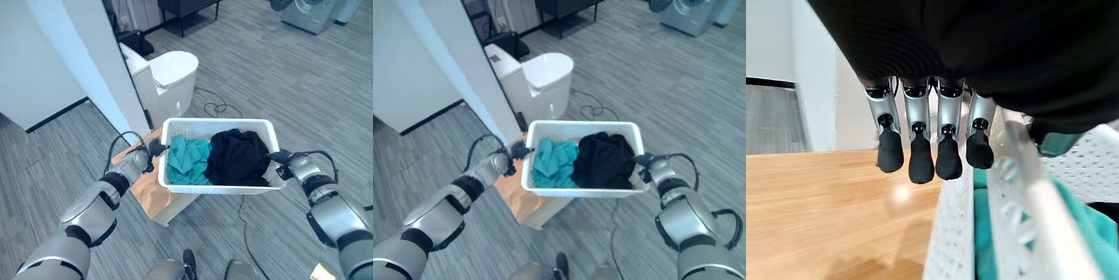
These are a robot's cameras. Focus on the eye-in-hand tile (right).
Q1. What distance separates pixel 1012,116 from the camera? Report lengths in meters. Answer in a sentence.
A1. Along the camera's viewing axis, pixel 1012,116 is 0.13 m out.

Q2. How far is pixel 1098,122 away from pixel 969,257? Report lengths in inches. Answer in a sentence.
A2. As the crow flies, pixel 1098,122 to pixel 969,257 is 4 in.

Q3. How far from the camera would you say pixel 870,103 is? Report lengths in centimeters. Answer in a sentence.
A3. Pixel 870,103 lies at roughly 11 cm from the camera.

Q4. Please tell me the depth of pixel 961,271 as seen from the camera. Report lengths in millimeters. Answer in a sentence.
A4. In this image, the depth of pixel 961,271 is roughly 115 mm.

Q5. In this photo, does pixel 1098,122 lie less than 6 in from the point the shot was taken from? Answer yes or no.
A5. yes

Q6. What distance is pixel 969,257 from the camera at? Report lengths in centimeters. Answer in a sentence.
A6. Seen from the camera, pixel 969,257 lies at a depth of 12 cm.

